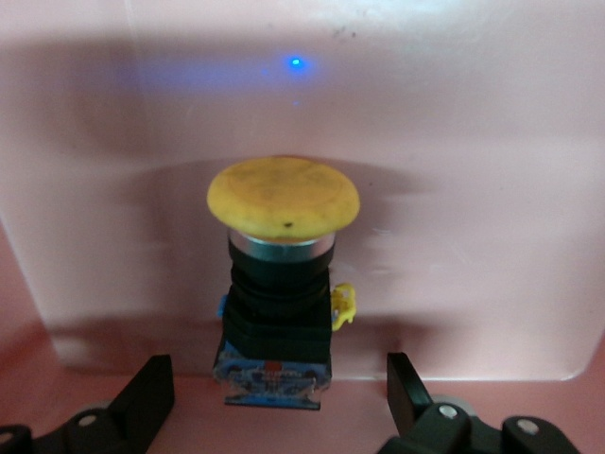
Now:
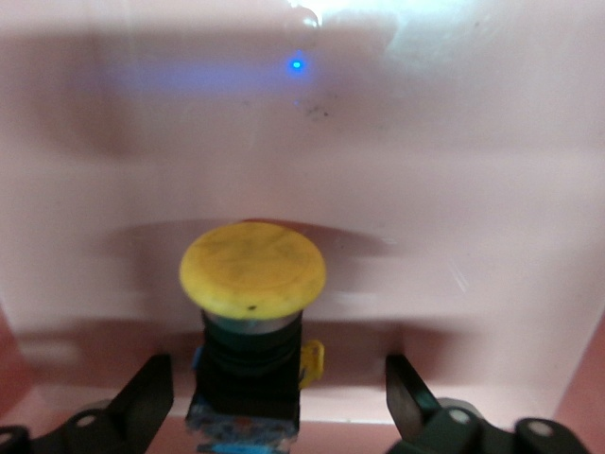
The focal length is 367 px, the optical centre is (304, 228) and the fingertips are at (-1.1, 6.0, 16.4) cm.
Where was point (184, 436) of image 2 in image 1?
[208, 399]
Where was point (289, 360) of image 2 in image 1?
[322, 297]
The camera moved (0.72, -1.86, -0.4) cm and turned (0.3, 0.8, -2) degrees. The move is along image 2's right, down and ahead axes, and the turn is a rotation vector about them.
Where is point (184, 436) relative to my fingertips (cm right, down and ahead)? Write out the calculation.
Same point in image 1: (208, 399)
Lens distortion: small
Corrected for the turn = (208, 399) rotated by (-0.3, -0.8, 2) degrees = (196, 398)
Disparity in y = 398 - 436 = -38 px
Pixels from centre = 398 - 228 = 170 px
Depth = (focal length · move down - pixels from centre · move ahead) / disparity = (367 · (-1.86) - 170 · (-0.4)) / (-38) = (-682.62 - (-68)) / (-38) = -614.62 / (-38) = 16.2 cm
Right of the camera ≈ -5.4 cm
Down from the camera ≈ 9.3 cm
Offset = (right, down, depth) - fingertips = (-5.4, 9.3, 16.2) - (-1.1, 6.0, 16.4) = (-4.3, 3.3, -0.2) cm
If I closed now, would that point be between the fingertips? no
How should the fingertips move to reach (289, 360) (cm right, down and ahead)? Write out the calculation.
Same point in image 1: (322, 297)
Lens distortion: small
Corrected for the turn = (322, 297) rotated by (-0.3, -0.8, 2) degrees = (314, 299)
Disparity in y = 299 - 360 = -61 px
Pixels from centre = 299 - 228 = 71 px
Depth = (focal length · move down - pixels from centre · move ahead) / disparity = (367 · (-1.86) - 71 · (-0.4)) / (-61) = (-682.62 - (-28.4)) / (-61) = -654.22 / (-61) = 10.7 cm
Right of the camera = (x - centre x) · depth / focal length = (289 - 304) · 10.7 / 367 = -0.4 cm
Down from the camera = (y - centre y) · depth / focal length = (360 - 228) · 10.7 / 367 = 3.8 cm
Offset = (right, down, depth) - fingertips = (-0.4, 3.8, 10.7) - (-1.1, 6.0, 16.4) = (0.7, -2.2, -5.7) cm
If I closed now, would that point be between the fingertips? no
